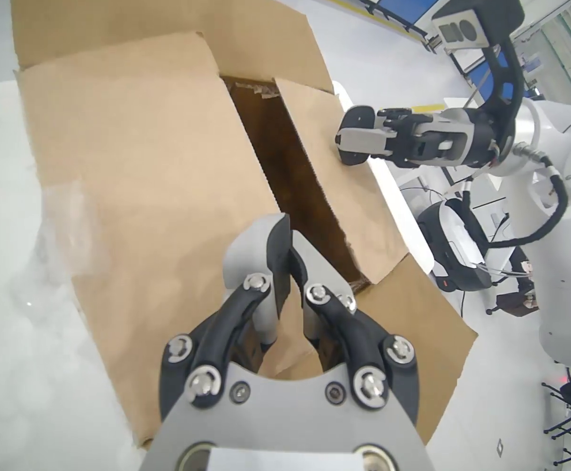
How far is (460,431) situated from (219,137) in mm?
2467

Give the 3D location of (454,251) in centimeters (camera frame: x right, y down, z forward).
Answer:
(117.6, 11.3, 152.7)

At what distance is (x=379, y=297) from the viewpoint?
221 millimetres

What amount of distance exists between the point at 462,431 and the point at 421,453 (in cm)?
245.1

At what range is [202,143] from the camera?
0.17 m

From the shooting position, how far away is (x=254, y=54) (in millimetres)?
229

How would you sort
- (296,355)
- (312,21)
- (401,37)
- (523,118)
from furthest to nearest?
(401,37) > (312,21) > (523,118) > (296,355)

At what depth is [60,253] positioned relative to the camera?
4.51 inches

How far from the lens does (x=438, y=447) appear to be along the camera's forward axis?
4.616ft

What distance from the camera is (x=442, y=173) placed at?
8.151 ft

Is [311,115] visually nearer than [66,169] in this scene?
No

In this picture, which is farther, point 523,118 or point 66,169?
point 523,118

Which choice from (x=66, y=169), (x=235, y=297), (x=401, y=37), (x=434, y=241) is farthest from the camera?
(x=401, y=37)

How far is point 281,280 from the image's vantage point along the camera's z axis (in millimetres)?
115

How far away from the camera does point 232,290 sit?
0.336 feet

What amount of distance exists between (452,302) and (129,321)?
7.642ft

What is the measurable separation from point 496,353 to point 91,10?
319.3cm

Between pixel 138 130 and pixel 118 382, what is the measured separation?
0.15 metres

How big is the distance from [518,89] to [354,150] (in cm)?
14.7

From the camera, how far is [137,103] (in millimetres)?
153

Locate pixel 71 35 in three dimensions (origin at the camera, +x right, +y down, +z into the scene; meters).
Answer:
(-0.150, -0.140, 0.141)

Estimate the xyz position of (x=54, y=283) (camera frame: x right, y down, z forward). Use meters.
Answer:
(-0.239, 0.049, 0.222)

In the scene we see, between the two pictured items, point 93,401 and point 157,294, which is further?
point 93,401
